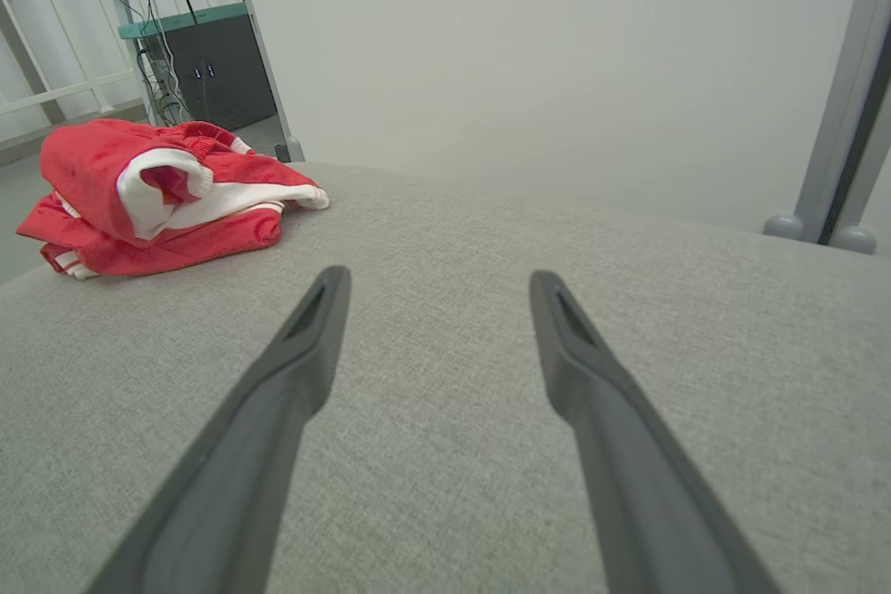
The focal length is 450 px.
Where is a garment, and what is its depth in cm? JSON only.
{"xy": [150, 195], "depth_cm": 28.9}
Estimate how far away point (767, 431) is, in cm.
17.2
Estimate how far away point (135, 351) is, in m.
0.27
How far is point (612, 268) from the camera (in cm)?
27.8
